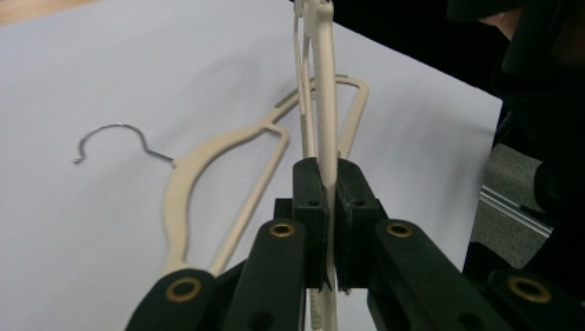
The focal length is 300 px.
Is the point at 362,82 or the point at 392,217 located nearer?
the point at 392,217

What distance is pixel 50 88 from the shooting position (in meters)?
0.27

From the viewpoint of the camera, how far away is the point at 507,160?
144.9 centimetres

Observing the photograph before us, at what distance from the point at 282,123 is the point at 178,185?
0.387ft

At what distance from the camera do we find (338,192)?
0.294ft

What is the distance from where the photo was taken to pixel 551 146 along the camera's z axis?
0.26 m

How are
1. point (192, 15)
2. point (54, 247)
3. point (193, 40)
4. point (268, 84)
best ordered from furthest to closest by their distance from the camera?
point (192, 15)
point (193, 40)
point (268, 84)
point (54, 247)

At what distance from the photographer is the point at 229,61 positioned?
34.8cm

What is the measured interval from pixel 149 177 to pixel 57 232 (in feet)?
0.22

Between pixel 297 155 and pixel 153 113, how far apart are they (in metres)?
0.14

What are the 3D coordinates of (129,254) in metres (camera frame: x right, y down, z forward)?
(-0.108, 0.059, 0.195)

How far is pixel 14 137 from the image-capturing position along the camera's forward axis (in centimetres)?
23.4

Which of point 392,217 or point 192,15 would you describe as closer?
point 392,217

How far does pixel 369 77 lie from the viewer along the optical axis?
1.247 ft

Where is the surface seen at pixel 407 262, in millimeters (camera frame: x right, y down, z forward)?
(23, 20, 61)

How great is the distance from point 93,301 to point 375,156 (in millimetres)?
249

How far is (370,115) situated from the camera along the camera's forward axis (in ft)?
1.09

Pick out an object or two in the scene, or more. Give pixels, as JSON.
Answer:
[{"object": "cream plastic hanger", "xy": [322, 104]}]
